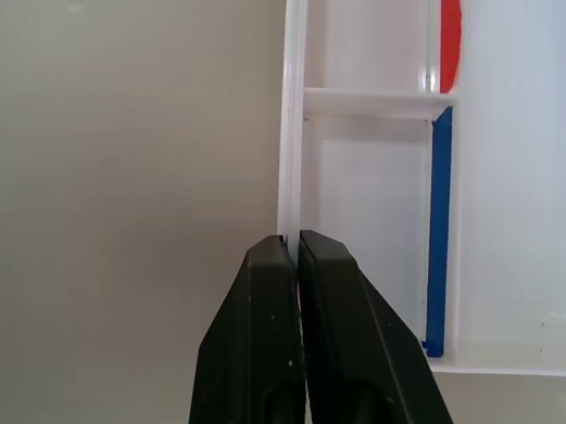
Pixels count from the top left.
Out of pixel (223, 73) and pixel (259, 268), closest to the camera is pixel (259, 268).
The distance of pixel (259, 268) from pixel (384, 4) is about 9 centimeters.
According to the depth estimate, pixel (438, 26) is 12 centimeters from the camera.
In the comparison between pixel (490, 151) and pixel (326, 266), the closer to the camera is pixel (326, 266).
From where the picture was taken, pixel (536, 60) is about 12 centimeters away.
